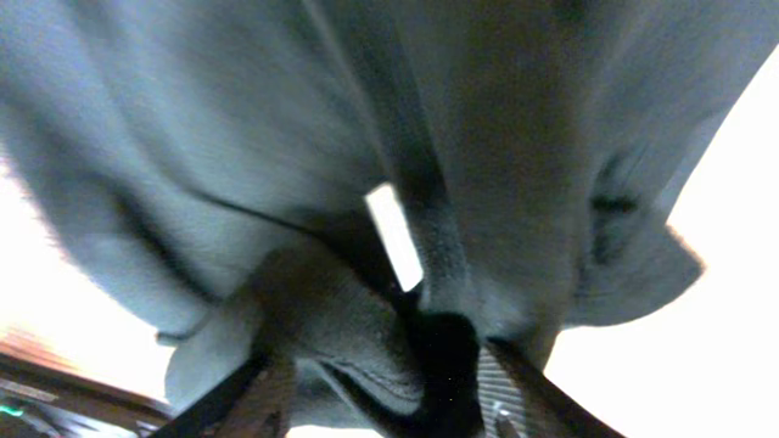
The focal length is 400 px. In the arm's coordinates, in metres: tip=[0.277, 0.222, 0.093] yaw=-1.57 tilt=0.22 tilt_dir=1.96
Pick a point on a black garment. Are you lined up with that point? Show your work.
Black garment: pixel (569, 156)
Going straight down, the gripper lands at: (427, 204)
Gap right in the picture ≈ 0.048 m
Gap up in the picture ≈ 0.031 m
Picture right, in the arm's axes = (cos(yaw), sin(yaw)) = (cos(-1.57), sin(-1.57)) = (0.001, -1.000)
Picture up, in the arm's axes = (-sin(yaw), cos(yaw)) = (1.000, 0.001)
Move = gap right × picture right + gap up × picture up = 0.048 × (0.001, -1.000) + 0.031 × (1.000, 0.001) = (0.031, -0.048) m
Goal = tip + move = (0.277, 0.222) + (0.031, -0.048) = (0.308, 0.174) m
Length of the move = √(0.031² + (-0.048)²) = 0.057 m
Lined up (within 0.02 m)? 0.057 ≥ 0.02, so no
